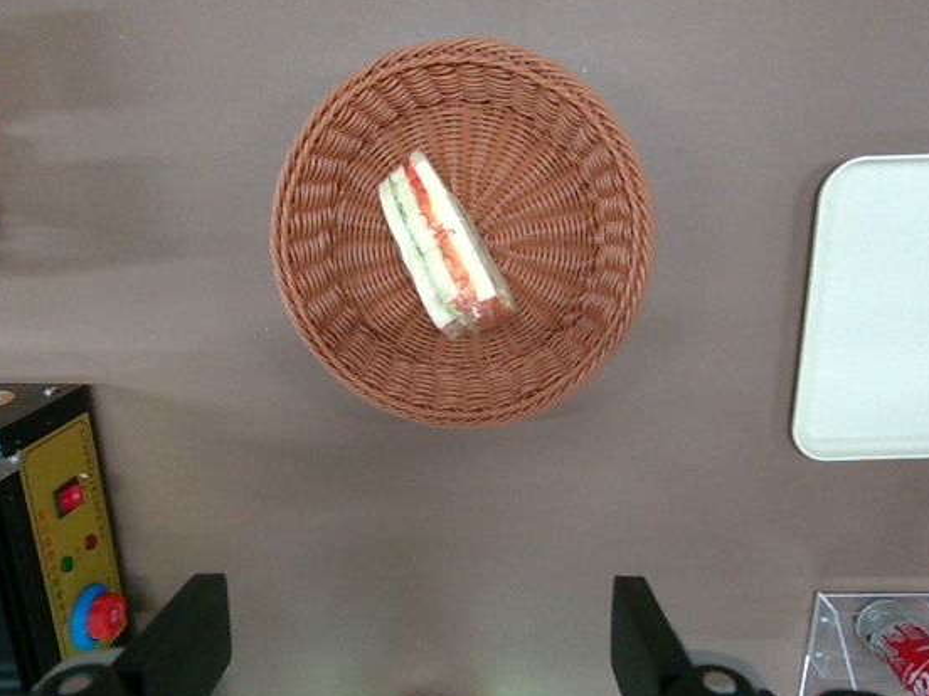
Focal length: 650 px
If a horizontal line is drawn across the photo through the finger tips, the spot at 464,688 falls below it.
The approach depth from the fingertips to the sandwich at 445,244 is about 0.314 m.
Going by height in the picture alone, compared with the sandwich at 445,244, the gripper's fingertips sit lower.
